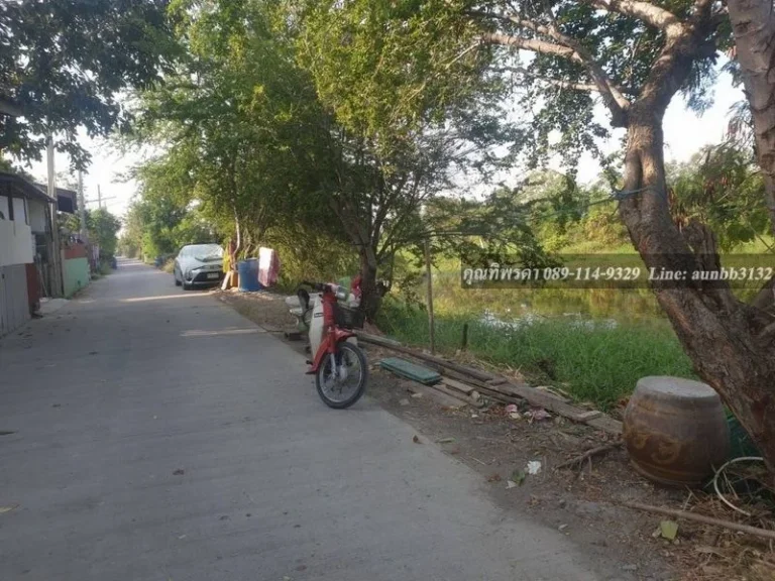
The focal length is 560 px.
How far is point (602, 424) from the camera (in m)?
4.379
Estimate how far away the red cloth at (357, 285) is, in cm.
572.7
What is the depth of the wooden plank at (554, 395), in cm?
517.6
